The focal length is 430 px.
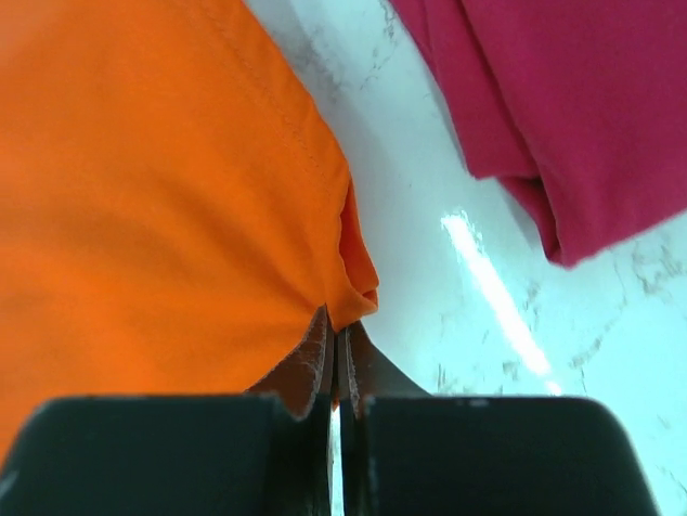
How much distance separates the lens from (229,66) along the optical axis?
0.517ft

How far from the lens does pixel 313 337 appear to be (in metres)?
0.113

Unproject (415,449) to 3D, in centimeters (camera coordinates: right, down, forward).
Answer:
(0.5, 1.4, 3.1)

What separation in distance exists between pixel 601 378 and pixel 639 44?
0.126 m

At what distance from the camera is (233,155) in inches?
6.40

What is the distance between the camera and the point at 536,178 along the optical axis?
0.147 m

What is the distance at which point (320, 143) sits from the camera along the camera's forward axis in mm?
164

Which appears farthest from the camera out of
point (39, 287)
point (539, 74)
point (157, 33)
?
point (39, 287)

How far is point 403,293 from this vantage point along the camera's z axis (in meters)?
0.179

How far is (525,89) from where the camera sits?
0.128 m

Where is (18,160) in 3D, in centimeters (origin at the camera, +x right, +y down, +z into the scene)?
(-13.6, -4.1, 17.5)

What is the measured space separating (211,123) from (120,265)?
71 millimetres

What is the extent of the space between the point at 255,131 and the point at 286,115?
0.53 inches

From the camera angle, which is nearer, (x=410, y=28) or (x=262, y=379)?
(x=262, y=379)

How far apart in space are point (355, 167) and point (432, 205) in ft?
0.114

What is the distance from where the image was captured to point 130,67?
0.160 m

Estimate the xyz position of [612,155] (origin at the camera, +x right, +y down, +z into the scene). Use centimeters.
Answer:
(8.0, -3.0, 12.5)

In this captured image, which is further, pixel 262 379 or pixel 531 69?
pixel 531 69

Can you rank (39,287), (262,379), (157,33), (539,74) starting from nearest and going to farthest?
(262,379)
(539,74)
(157,33)
(39,287)

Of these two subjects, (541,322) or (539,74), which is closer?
(539,74)

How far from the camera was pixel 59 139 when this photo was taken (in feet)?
0.559

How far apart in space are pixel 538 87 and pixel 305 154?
0.270ft

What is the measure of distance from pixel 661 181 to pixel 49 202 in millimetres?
224
